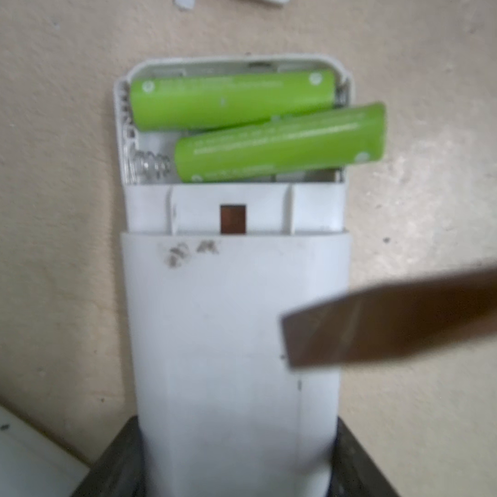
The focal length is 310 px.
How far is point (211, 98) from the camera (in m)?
0.065
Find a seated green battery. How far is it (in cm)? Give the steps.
Pixel: (232, 99)
Endpoints: (131, 106), (335, 96)
Apparent span = √((335 − 131)² + (106 − 96)²) = 204 px
Actual span ≈ 4.3 cm
Distance = focal length × actual span ÷ apparent span = 310 × 4.3 ÷ 204 = 6.5 cm
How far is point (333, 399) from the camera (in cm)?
7.5
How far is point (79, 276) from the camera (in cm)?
8.4
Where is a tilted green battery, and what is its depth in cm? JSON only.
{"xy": [279, 145], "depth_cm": 6.2}
